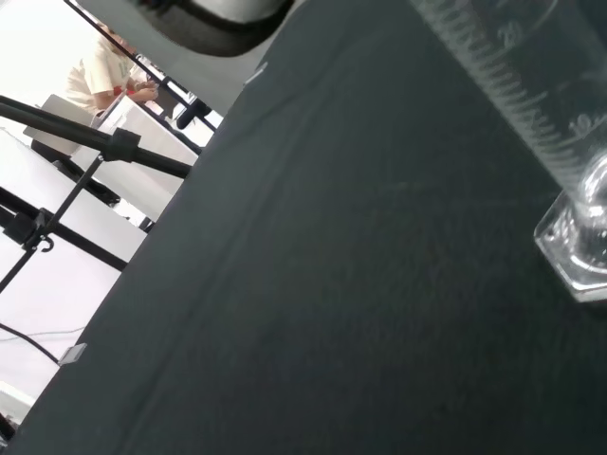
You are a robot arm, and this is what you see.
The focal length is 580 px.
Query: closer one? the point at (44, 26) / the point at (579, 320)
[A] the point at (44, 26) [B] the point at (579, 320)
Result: B
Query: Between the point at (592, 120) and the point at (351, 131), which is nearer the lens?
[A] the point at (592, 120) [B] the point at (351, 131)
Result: A
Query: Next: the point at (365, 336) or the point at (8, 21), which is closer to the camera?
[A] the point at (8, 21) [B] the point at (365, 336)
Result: B
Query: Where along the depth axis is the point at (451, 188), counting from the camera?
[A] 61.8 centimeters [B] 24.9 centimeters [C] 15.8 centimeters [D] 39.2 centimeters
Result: B
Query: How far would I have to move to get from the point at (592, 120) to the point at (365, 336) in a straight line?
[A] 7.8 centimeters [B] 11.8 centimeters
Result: B
